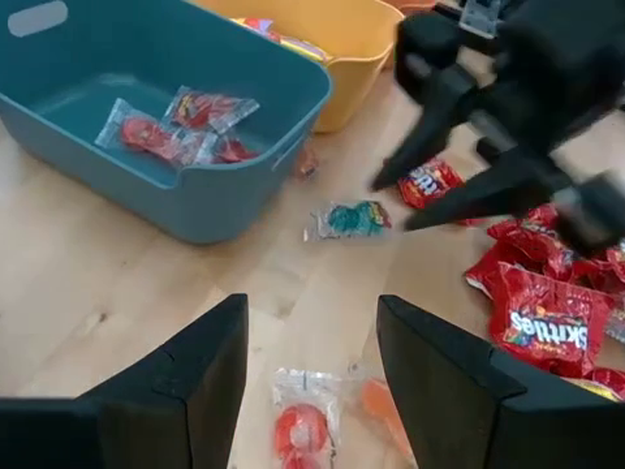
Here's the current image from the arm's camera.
How far ahead along the tool axis is the yellow bin located at [347, 26] from the TCP?
A. 0.697 m B. 0.366 m
Answer: B
Does pointing the jaws straight at the yellow bin located at [347, 26] require an upward or a downward shift in the gripper camera image?
A. down B. up
Answer: B
Lateral offset, tool tip to the red packet located at [548, 319]?
A. left: 0.156 m B. right: 0.156 m
Answer: B
With depth held fixed, what translation aligns the gripper with the teal bin located at [63, 56]?
A. right: 0.174 m; up: 0.076 m B. right: 0.174 m; down: 0.076 m C. left: 0.174 m; down: 0.076 m D. left: 0.174 m; up: 0.076 m
Answer: D
What left-right shift would put the TCP in line with the yellow bin located at [347, 26]?
A. left: 0.053 m B. right: 0.053 m
Answer: B
What is the forward (approach-axis) distance from the jaw tips to the teal bin located at [63, 56]?
A. 0.981 m B. 1.977 m C. 0.242 m D. 0.487 m
Answer: C
Should the gripper go up or down in the onboard camera view so it's aimed squarely at the red packet located at [548, 319]?
A. up B. down
Answer: B
